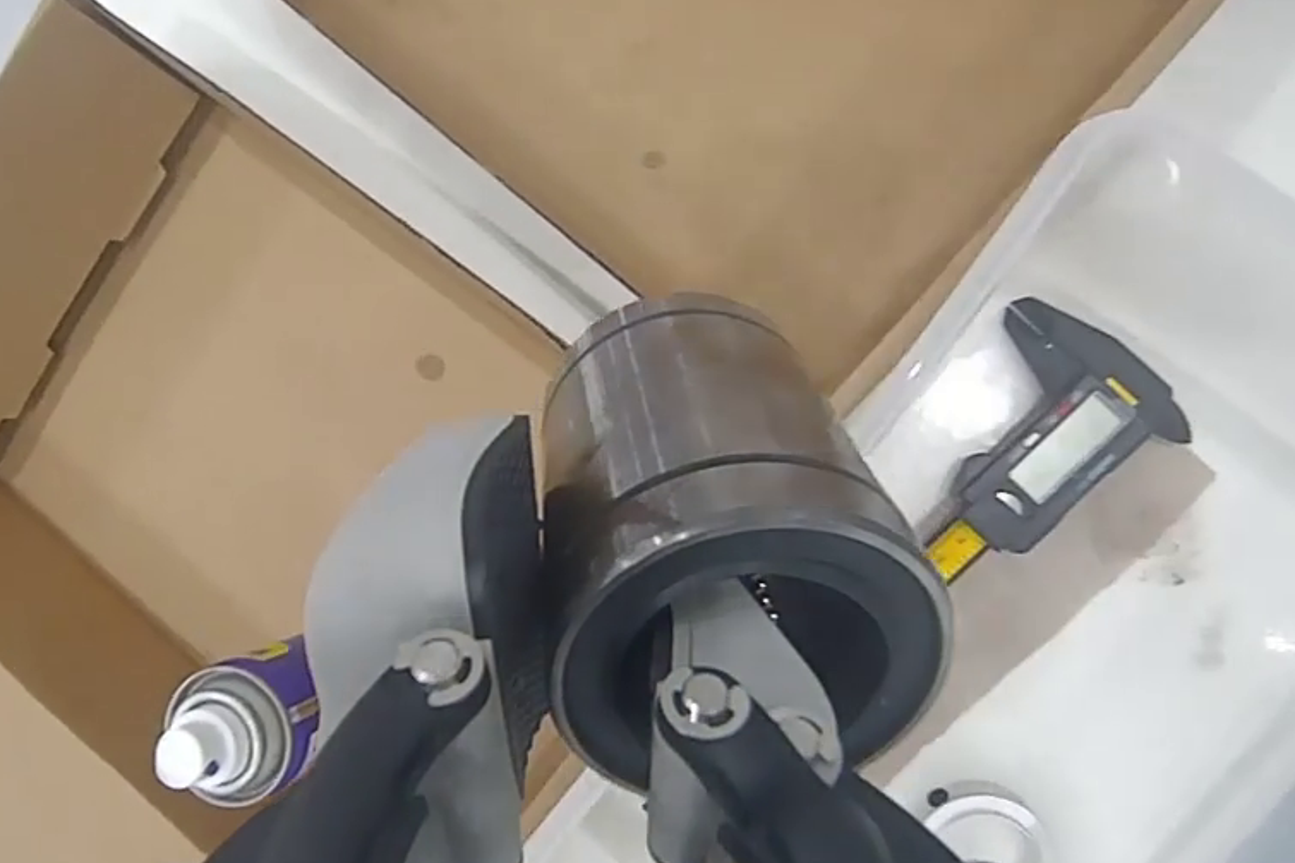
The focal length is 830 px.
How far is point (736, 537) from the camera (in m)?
0.103
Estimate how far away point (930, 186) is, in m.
0.291
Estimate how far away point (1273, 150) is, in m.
0.268
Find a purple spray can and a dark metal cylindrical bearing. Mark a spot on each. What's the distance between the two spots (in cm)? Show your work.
Purple spray can: at (240, 726), depth: about 24.0 cm
Dark metal cylindrical bearing: at (721, 472), depth: about 10.9 cm
Difference in the image plane: about 13.8 cm
Depth difference = 24.0 - 10.9 = 13.1 cm
Distance = sqrt(difference in the image plane^2 + depth difference^2) = sqrt(13.8^2 + 13.1^2) = 19.0 cm
